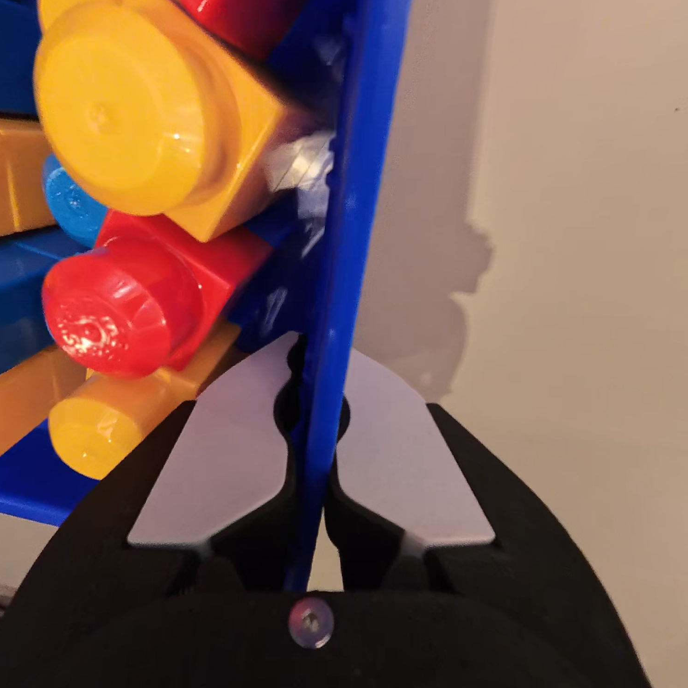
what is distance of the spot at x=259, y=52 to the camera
~10.0 cm.
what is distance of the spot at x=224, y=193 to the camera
~7.8 cm.
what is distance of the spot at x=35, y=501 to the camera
~18.1 cm.
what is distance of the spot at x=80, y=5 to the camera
~6.1 cm.
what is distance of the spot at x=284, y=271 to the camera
~15.0 cm.
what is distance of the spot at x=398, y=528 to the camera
~6.5 cm.
